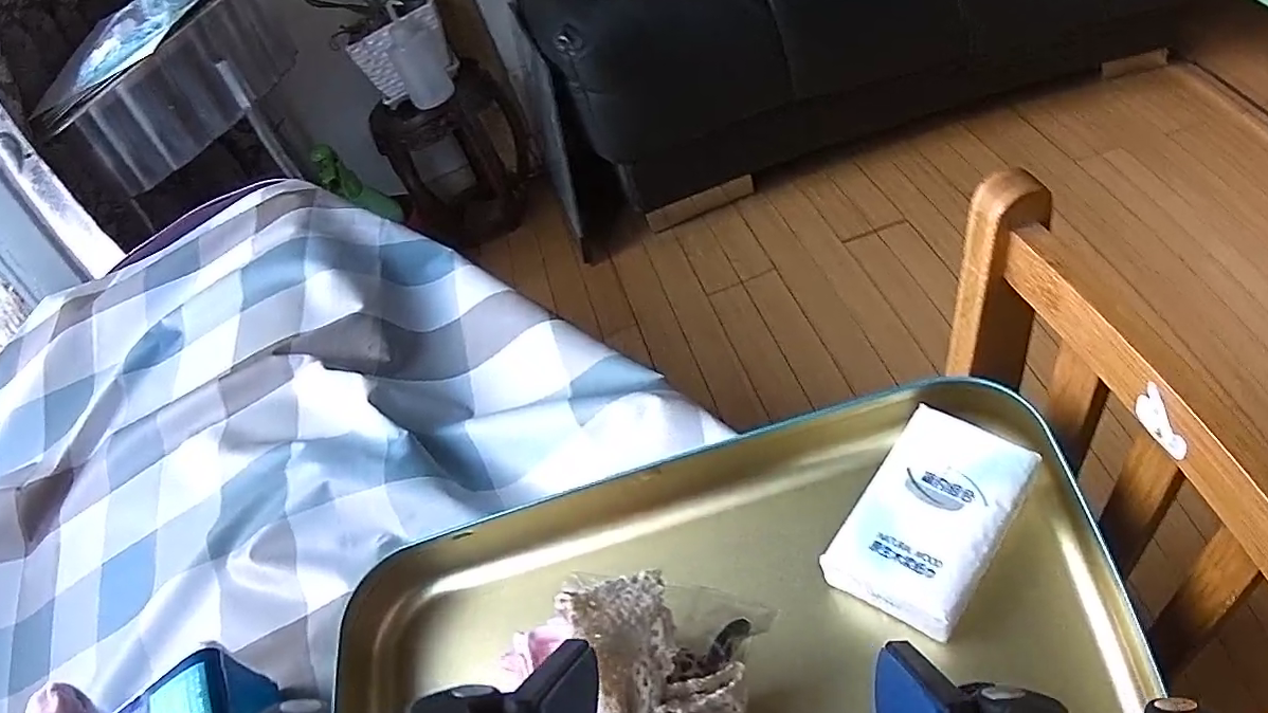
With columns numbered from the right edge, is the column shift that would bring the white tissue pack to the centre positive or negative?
Positive
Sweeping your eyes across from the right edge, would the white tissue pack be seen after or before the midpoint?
Before
